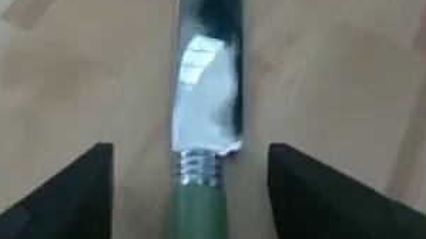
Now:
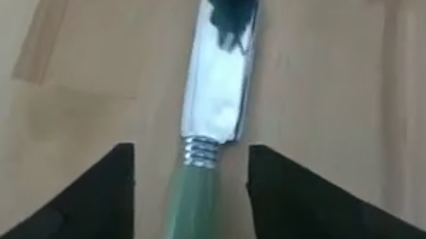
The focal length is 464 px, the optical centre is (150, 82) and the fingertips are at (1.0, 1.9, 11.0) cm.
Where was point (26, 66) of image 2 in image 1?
[18, 11]
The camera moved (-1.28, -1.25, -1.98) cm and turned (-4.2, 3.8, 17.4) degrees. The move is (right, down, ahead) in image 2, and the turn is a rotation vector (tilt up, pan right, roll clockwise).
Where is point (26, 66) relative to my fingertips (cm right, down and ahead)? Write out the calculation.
In image 1: (18, 11)
Lens distortion: small
Without the rotation = (18, 11) rotated by (4.2, -3.8, -17.4) degrees = (-38, 23)
Disparity in x = -38 − 26 = -64 px
Pixels from centre = -38 − 150 = -188 px
Depth = (focal length × move right − pixels from centre × move ahead) ÷ disparity = (464 × (-1.28) − (-188) × (-1.98)) ÷ (-64) = (-593.92 − 372.24) ÷ (-64) = -966.16 ÷ (-64) = 15.1 cm
Right of the camera = (x − centre x) × depth ÷ focal length = (26 − 150) × 15.1 ÷ 464 = -4.0 cm
Down from the camera = (y − centre y) × depth ÷ focal length = (66 − 82) × 15.1 ÷ 464 = -0.5 cm
Offset = (right, down, depth) − fingertips = (-4.0, -0.5, 15.1) − (1.0, 1.9, 11.0) = (-5.0, -2.4, 4.1) cm
Would the fingertips close on that exact spot? no
